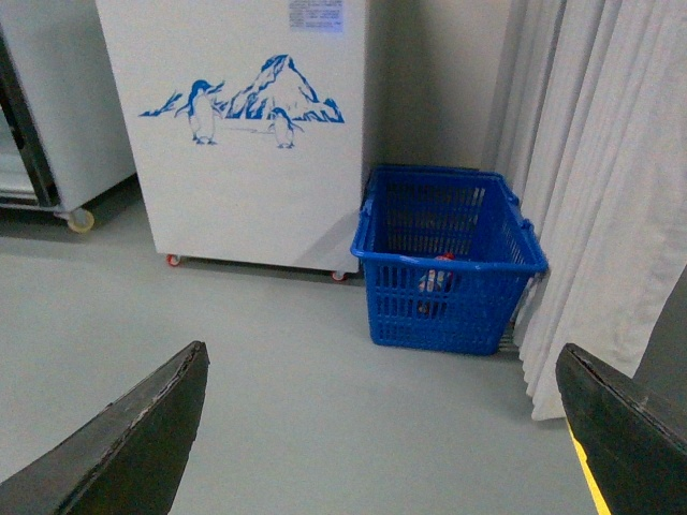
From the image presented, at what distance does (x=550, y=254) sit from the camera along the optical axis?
2.327 feet

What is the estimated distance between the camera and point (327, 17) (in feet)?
2.43

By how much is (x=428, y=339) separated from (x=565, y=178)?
39.1cm

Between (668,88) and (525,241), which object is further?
(525,241)

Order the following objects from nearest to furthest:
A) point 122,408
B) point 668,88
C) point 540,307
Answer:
point 122,408, point 668,88, point 540,307

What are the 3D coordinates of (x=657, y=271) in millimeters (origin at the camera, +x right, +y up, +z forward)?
(405, -12, 547)

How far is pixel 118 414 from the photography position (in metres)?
0.07

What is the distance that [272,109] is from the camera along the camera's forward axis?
828mm

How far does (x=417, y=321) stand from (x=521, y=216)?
0.975 ft

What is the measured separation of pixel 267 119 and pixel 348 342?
0.48m

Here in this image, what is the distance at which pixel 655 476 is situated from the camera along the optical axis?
73 mm

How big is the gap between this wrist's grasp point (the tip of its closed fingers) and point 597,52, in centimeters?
66.6

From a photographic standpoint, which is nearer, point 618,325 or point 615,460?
point 615,460

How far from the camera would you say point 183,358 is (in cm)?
8.9

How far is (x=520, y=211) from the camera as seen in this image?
87.9 centimetres

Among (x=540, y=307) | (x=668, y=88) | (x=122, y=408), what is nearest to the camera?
(x=122, y=408)

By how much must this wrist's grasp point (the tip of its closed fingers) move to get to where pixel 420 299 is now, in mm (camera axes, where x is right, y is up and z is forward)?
(141, -50, 737)

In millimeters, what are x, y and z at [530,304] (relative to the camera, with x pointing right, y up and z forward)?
(348, -78, 794)

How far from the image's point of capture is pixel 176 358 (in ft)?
0.30

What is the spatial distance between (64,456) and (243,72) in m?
0.85

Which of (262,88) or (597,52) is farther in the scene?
(262,88)

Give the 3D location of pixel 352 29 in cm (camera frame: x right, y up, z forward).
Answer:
(1.5, 41.0, 74.7)

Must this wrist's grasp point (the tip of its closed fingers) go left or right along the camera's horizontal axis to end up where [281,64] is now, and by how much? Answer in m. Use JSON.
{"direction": "left", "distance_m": 0.123}

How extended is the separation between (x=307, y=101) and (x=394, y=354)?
0.53 meters

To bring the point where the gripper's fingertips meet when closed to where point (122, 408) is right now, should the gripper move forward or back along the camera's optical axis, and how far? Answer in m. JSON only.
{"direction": "back", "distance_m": 0.025}

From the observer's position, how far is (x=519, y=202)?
0.91 meters

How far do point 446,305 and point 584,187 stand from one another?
32.6 cm
